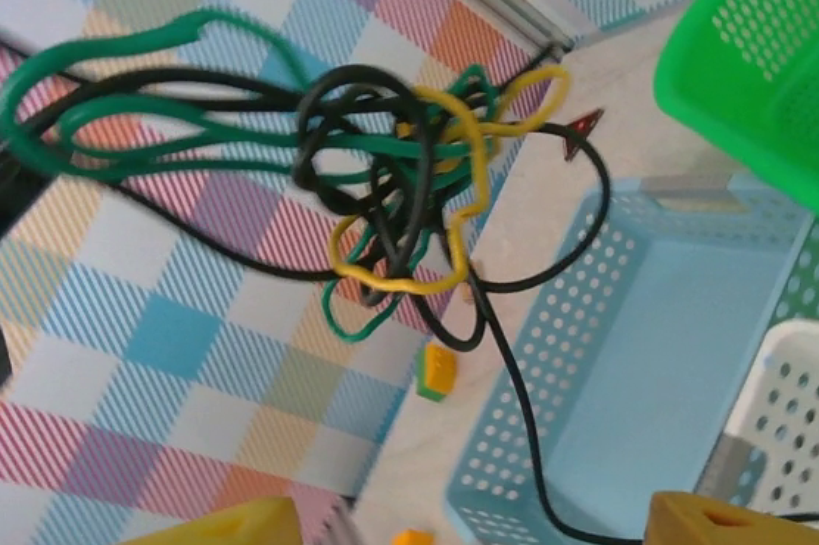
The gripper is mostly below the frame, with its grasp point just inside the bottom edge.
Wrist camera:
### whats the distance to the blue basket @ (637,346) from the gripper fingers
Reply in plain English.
Estimated at 40.4 cm.

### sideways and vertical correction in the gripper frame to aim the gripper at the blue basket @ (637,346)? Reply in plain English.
The gripper should go 14.0 cm to the right and 16.4 cm down.

